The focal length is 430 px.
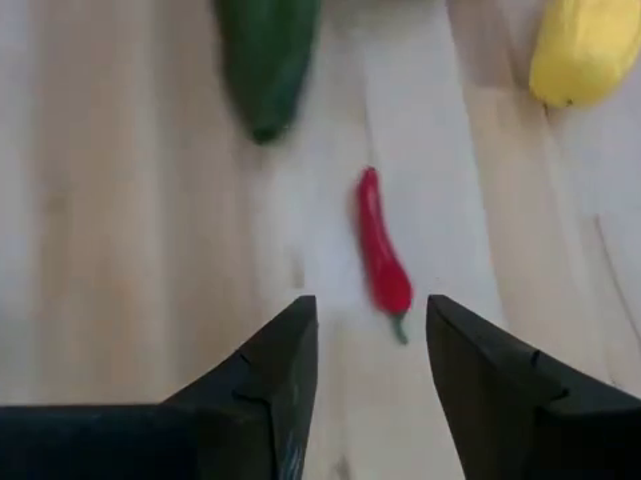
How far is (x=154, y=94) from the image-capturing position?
178 millimetres

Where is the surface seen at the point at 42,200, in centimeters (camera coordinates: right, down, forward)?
(-10.5, -1.5, 16.6)

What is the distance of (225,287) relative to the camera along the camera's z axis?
6.62 inches

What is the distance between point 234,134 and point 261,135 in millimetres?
23

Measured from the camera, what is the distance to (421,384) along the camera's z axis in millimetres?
170

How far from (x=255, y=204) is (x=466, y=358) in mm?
115

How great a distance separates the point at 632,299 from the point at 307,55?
0.173 metres

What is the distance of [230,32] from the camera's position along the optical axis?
0.175m

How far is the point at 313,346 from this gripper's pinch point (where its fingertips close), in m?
0.025

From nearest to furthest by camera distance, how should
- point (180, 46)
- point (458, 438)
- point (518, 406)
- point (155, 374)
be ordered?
point (518, 406) → point (458, 438) → point (155, 374) → point (180, 46)

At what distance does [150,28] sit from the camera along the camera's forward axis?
183 millimetres

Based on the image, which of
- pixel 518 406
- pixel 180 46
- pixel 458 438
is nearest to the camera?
pixel 518 406

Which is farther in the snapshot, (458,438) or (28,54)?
(28,54)

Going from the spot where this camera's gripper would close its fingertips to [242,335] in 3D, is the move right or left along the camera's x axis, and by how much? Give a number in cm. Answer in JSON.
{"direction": "left", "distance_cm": 4.3}

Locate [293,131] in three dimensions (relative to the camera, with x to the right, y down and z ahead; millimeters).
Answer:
(-11, -45, 182)

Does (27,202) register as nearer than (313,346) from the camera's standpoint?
No

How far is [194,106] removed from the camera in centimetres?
17.9

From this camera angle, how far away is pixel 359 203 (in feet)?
0.582

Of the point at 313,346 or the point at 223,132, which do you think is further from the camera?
the point at 223,132

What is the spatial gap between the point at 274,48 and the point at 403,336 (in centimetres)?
12.0

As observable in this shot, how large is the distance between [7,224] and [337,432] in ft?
0.477

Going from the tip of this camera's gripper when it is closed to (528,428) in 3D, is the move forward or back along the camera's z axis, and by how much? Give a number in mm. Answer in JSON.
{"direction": "back", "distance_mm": 49}

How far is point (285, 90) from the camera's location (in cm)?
15.8

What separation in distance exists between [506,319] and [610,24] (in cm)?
12.3

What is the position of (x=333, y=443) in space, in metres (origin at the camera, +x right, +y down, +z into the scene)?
(0.005, 0.076, 0.163)

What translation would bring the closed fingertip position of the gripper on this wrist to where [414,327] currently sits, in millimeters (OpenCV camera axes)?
(24, 16, 65)

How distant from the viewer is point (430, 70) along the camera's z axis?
195 millimetres
